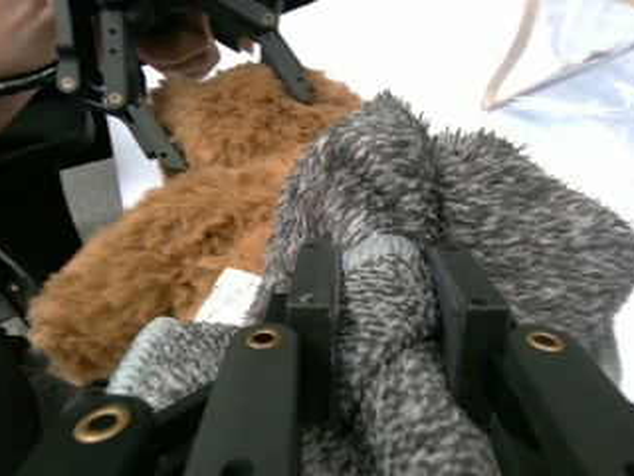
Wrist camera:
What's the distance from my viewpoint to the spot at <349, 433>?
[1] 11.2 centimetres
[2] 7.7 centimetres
[2] 7.7 centimetres
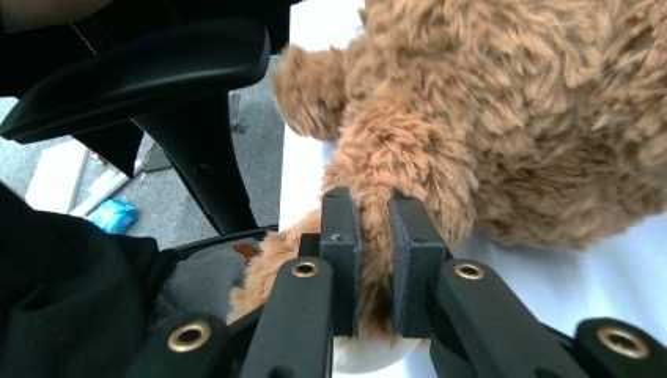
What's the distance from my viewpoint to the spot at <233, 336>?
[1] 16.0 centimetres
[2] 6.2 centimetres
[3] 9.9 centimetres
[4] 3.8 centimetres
[2] 6.2 centimetres
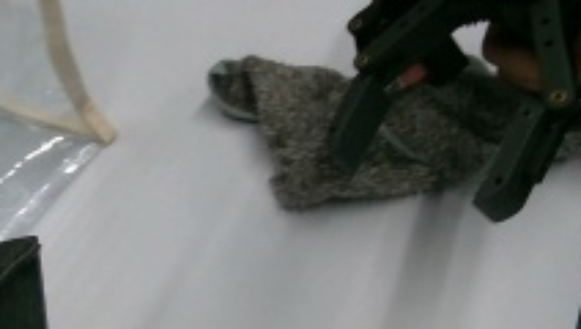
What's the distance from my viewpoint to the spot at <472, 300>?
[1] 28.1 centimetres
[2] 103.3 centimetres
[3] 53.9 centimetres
[1] 28.1 centimetres
